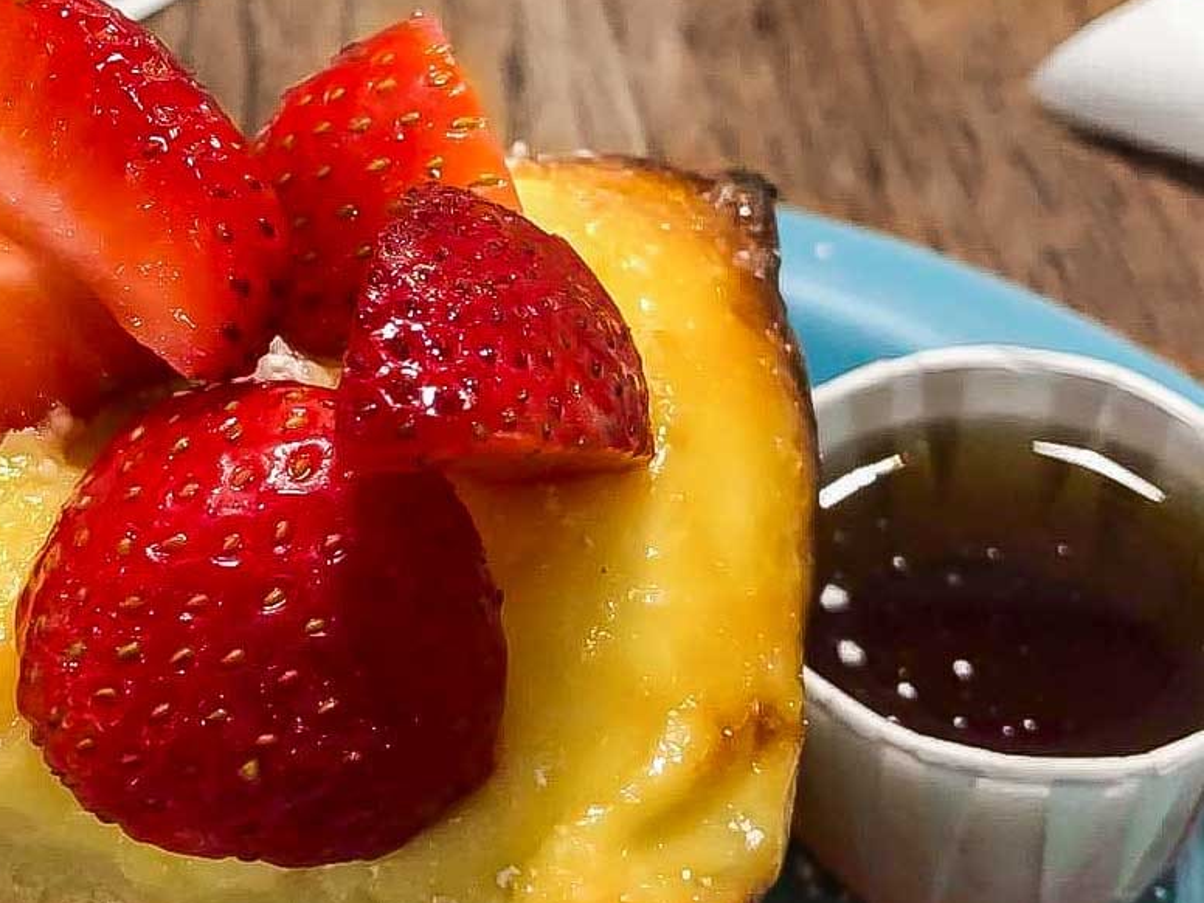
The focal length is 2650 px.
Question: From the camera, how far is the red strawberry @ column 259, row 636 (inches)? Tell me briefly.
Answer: The red strawberry @ column 259, row 636 sits 6.2 in from the camera.

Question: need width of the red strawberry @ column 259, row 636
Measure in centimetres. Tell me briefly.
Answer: Side to side, the width of the red strawberry @ column 259, row 636 is about 3.0 cm.

